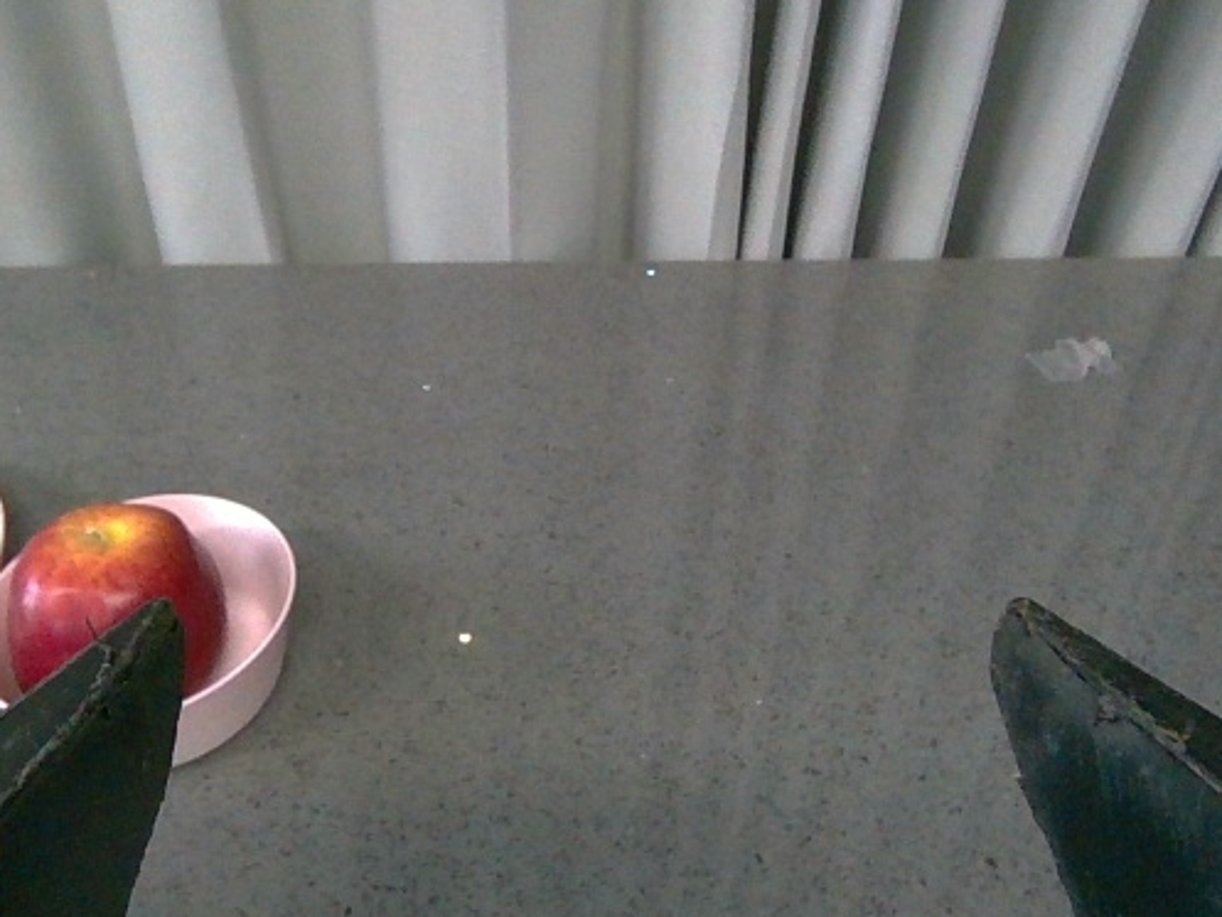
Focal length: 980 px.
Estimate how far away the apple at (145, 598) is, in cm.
34.3
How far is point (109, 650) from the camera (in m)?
0.089
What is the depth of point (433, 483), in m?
0.505
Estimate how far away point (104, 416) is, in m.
0.562
